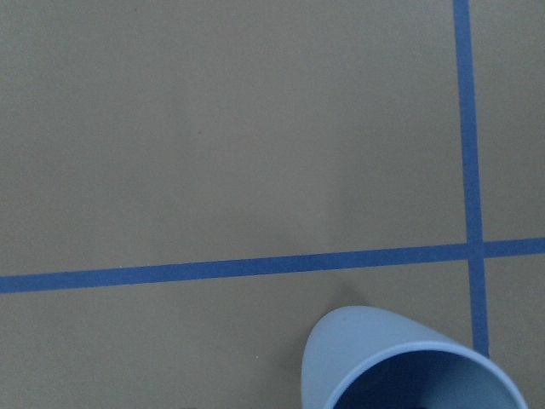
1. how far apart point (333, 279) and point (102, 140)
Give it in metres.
0.159
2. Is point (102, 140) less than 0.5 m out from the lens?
yep
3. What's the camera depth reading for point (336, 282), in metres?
0.239
